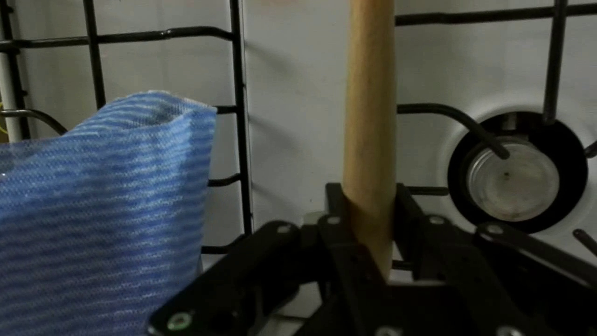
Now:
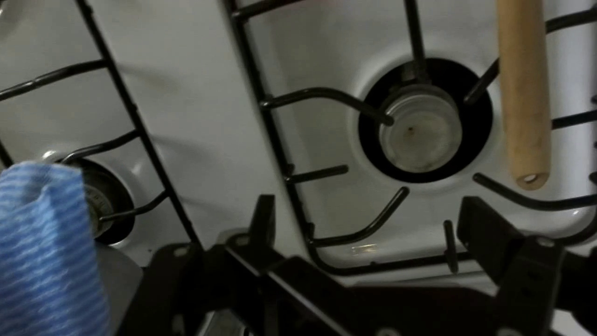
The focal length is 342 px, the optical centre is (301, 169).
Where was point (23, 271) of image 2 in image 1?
[128, 189]
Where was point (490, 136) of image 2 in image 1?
[577, 203]
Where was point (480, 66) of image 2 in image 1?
[582, 133]
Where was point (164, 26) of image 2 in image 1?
[305, 18]
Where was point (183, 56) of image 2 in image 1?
[312, 48]
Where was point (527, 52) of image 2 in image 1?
out of view
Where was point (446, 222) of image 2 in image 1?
hidden
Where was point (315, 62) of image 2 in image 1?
[426, 89]
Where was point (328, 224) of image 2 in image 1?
hidden
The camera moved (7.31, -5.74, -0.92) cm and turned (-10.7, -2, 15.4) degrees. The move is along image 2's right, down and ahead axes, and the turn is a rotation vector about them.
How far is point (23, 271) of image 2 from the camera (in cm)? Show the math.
Match in image 1: (128, 189)
Lens distortion: small
With the camera's turn undone = (128, 189) rotated by (10.7, 2, -15.4) degrees = (146, 169)
Disparity in x = 146 − 23 = 123 px
Pixels from centre = 146 − 301 = -155 px
Depth = (focal length × move right − pixels from centre × move ahead) / disparity = (342 × 7.31 − (-155) × (-0.92)) / 123 = (2500.02 − 142.6) / 123 = 2357.42 / 123 = 19.2 cm
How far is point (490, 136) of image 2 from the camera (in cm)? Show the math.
Match in image 1: (577, 203)
Lens distortion: small
With the camera's turn undone = (577, 203) rotated by (10.7, 2, -15.4) degrees = (593, 60)
Disparity in x = 593 − 490 = 103 px
Pixels from centre = 593 − 301 = 292 px
Depth = (focal length × move right − pixels from centre × move ahead) / disparity = (342 × 7.31 − 292 × (-0.92)) / 103 = (2500.02 − (-268.64)) / 103 = 2768.66 / 103 = 26.9 cm
